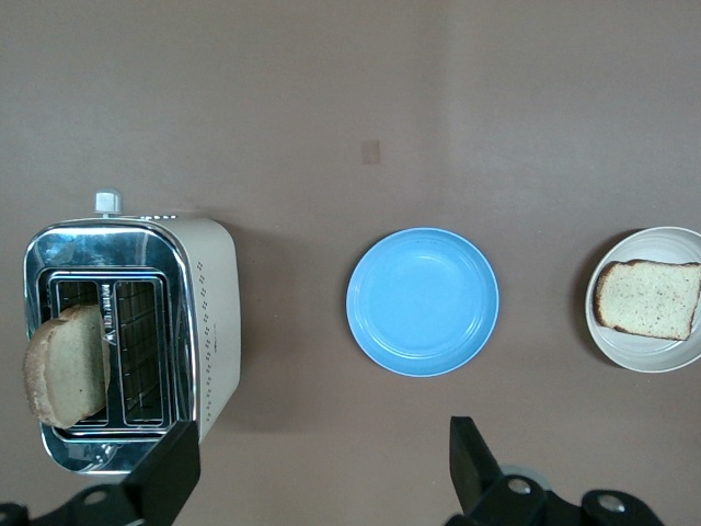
Q1. Quick one: depth of the blue plate (cm)? Tell me briefly. Not visible? Then just say 'missing'.
A1. Its depth is about 56.6 cm.

